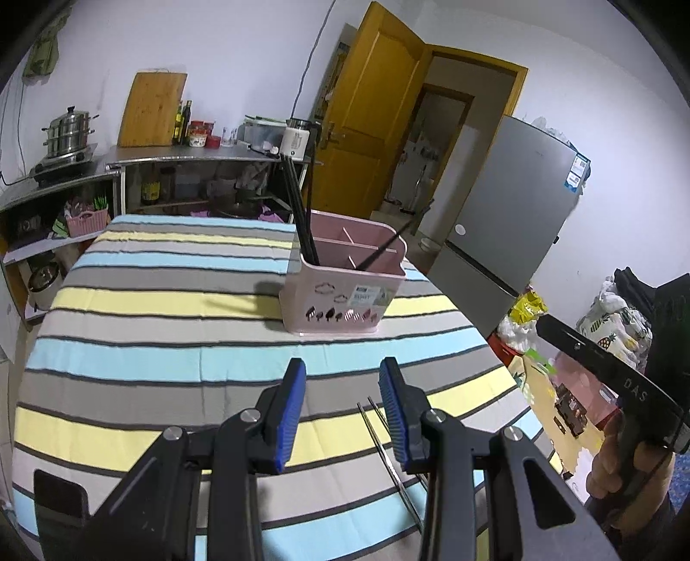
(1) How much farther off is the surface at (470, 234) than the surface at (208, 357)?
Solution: 0.912 m
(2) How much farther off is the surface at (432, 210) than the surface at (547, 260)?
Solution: 1.682 m
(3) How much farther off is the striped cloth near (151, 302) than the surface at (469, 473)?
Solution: 0.242 m
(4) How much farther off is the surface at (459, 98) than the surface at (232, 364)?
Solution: 2.002 m
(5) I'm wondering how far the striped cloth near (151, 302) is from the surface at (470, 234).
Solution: 1.306 m
